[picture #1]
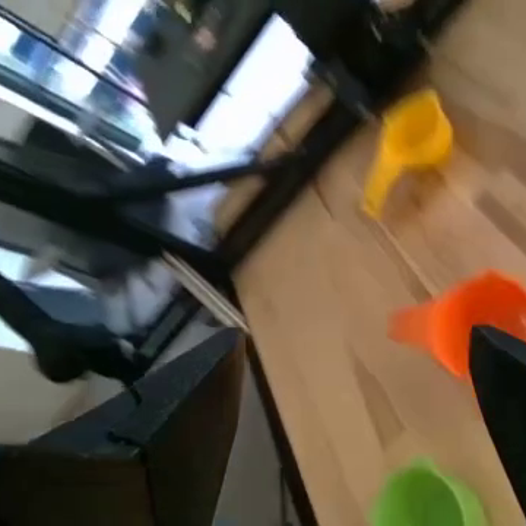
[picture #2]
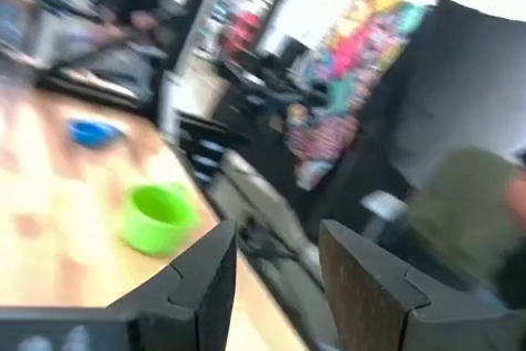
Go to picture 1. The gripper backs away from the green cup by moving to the left.
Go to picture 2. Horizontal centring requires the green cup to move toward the right.
